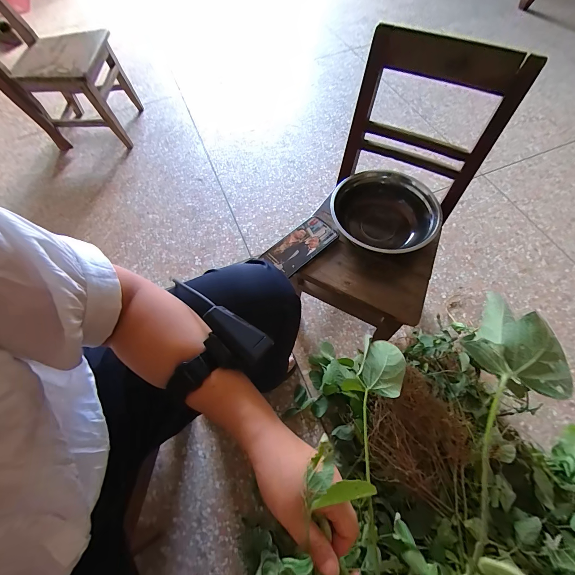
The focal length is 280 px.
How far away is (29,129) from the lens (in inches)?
45.96

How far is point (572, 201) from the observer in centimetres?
90.5

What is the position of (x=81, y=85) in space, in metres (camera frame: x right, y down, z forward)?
(-0.649, -0.635, 0.888)

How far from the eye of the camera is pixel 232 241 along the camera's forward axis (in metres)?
0.908

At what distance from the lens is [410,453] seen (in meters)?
0.526

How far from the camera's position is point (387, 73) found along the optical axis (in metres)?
1.138

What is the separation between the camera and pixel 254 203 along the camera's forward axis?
0.966 m

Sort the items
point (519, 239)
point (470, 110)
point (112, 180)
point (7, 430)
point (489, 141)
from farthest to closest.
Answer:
1. point (470, 110)
2. point (112, 180)
3. point (519, 239)
4. point (489, 141)
5. point (7, 430)

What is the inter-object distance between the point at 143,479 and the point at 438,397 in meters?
0.582

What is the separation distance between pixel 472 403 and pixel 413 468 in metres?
0.212

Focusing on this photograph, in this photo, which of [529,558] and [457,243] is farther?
[457,243]

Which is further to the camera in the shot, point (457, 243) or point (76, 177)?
point (76, 177)

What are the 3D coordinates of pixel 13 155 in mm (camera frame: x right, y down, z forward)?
(-1063, -513, 1093)

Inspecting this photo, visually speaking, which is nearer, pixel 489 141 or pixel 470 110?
pixel 489 141

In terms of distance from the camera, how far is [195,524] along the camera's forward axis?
59.0cm

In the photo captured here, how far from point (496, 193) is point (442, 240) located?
0.293 meters

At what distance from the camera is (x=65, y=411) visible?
0.301m

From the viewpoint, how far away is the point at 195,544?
57.5cm

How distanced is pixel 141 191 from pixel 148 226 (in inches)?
7.12

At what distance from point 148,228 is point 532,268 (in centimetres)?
118.1

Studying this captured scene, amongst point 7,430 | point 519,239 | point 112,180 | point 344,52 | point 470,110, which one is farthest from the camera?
point 344,52

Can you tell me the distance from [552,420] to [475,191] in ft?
2.283

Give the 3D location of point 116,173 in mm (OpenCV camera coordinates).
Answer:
(-618, -412, 1020)
